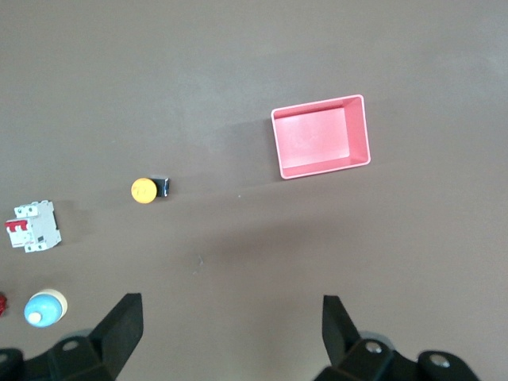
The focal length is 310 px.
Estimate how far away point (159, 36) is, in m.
0.506
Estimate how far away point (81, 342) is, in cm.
10.9
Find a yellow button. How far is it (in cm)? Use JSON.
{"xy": [144, 190], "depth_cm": 47.3}
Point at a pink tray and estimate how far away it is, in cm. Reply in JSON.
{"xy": [320, 135], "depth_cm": 54.1}
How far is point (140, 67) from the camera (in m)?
0.513
